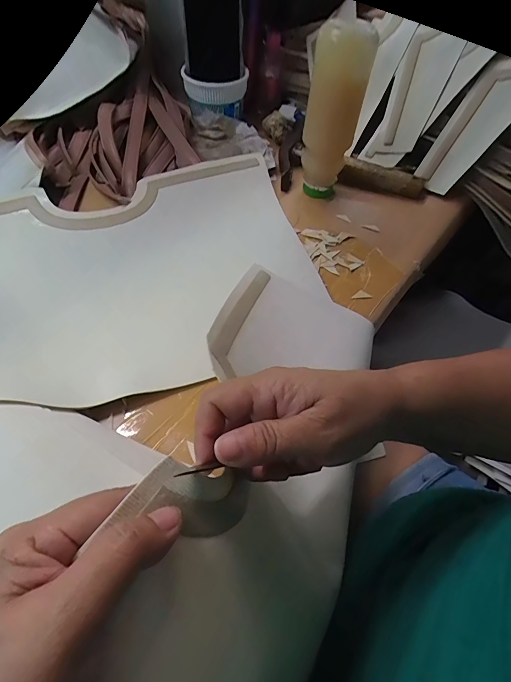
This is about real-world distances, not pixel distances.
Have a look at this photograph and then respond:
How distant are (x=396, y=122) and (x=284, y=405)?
0.495m

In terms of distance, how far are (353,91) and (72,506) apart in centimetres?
44.1

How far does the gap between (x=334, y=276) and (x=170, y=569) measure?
1.107 ft

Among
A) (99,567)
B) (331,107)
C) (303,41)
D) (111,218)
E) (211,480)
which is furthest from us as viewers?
(303,41)

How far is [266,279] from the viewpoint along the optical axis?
387mm

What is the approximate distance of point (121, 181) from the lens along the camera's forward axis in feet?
1.578

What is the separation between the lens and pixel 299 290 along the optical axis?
40.3 cm

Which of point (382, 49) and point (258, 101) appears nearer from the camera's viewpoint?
point (382, 49)

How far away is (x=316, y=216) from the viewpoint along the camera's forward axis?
47.6 centimetres

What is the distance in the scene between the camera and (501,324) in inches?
29.06

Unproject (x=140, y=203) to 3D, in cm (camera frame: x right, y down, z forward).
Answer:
(-14.3, -17.2, 46.2)

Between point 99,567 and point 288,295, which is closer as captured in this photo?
point 99,567

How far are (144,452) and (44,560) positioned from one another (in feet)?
0.548

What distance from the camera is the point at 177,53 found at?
54.6cm

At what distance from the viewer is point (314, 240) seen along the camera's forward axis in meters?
0.448

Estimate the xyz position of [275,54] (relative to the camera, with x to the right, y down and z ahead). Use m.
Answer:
(0.030, -0.428, 0.552)

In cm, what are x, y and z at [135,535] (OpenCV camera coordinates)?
(-4.4, 7.1, 13.5)

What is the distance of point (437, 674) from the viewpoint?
0.169 metres

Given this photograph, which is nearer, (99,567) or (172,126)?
(99,567)

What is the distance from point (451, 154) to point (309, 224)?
304 millimetres

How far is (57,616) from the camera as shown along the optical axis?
0.364 feet

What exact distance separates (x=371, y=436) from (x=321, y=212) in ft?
1.216

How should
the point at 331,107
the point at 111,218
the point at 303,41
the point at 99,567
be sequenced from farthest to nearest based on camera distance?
the point at 303,41 → the point at 111,218 → the point at 331,107 → the point at 99,567
